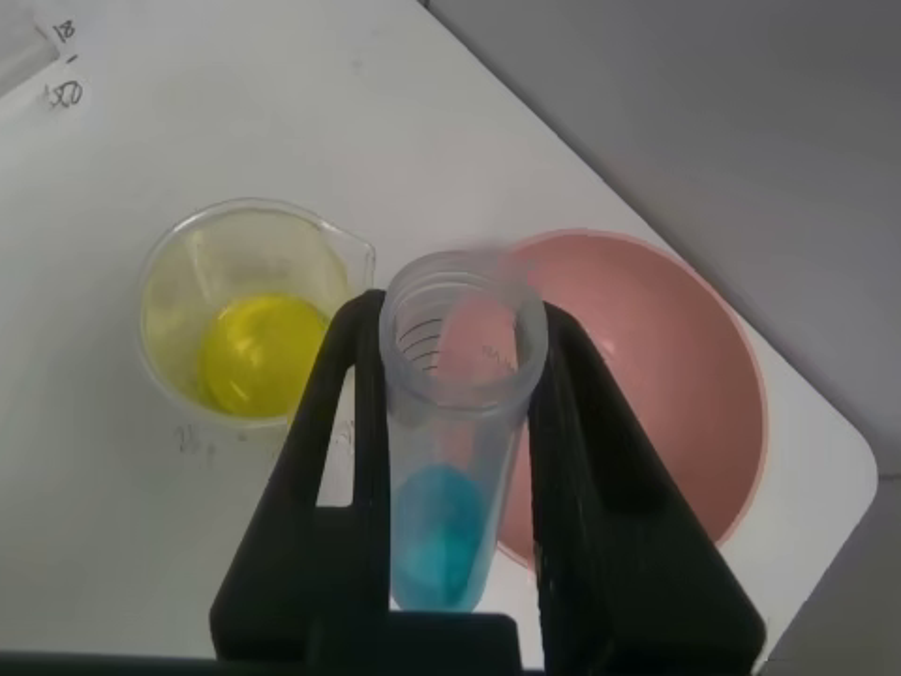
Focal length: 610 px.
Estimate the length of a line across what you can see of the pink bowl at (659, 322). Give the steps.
Physical span ≈ 12.9 cm
Edges: (584, 231), (758, 477)
Apparent span = √((758 − 584)² + (477 − 231)²) = 301 px
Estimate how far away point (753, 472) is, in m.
0.258
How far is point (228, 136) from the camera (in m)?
0.332
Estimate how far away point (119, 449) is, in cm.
28.9
